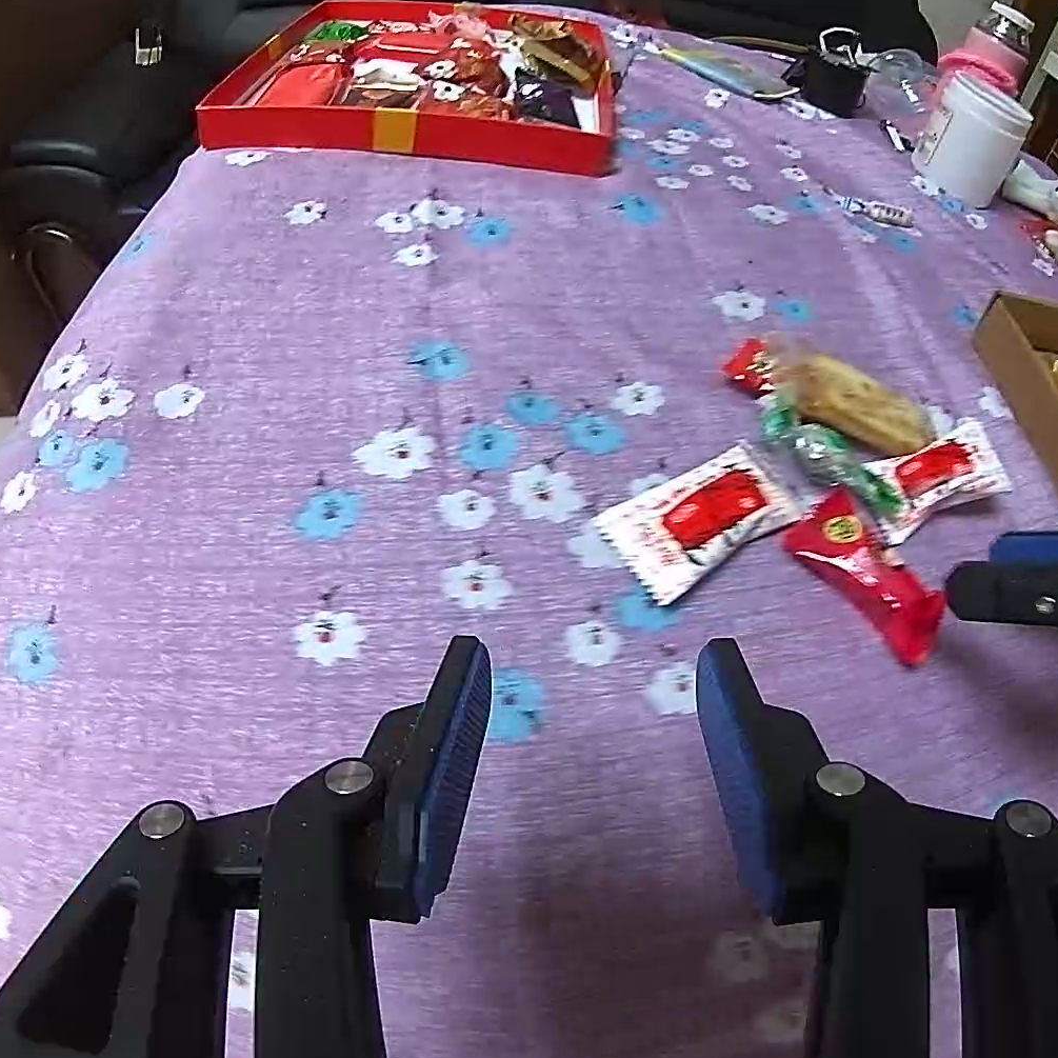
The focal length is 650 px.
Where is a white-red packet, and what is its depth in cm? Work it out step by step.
Location: (685, 525)
Edge pixels: (673, 478), (727, 558)
Span in the image = √((727 - 673)² + (558 - 478)²) = 97 px
Actual span ≈ 3.5 cm
Distance from the camera = focal length · actual span / span in the image = 650 · 3.5 / 97 = 23.5 cm
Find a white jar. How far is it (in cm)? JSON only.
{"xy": [966, 151], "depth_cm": 43.1}
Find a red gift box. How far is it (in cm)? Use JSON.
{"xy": [230, 122], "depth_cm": 30.2}
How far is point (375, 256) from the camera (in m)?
0.28
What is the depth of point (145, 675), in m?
0.16
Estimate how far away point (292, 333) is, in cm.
24.7
